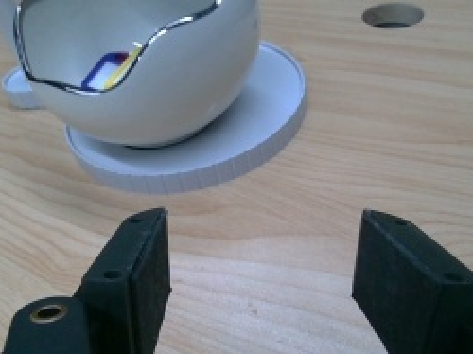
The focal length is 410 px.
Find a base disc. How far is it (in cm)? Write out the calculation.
Pixel: (246, 133)
Edges: (93, 177), (305, 86)
Span in pixels = sqrt((305 - 93)**2 + (177 - 86)**2) = 231 px
True span ~ 14.9 cm
Distance = focal length * true span / span in pixels = 410 * 14.9 / 231 = 26.4 cm
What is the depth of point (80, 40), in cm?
26.7
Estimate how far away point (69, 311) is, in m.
0.068
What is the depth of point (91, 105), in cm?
20.0
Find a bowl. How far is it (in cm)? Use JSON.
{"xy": [142, 86], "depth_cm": 19.0}
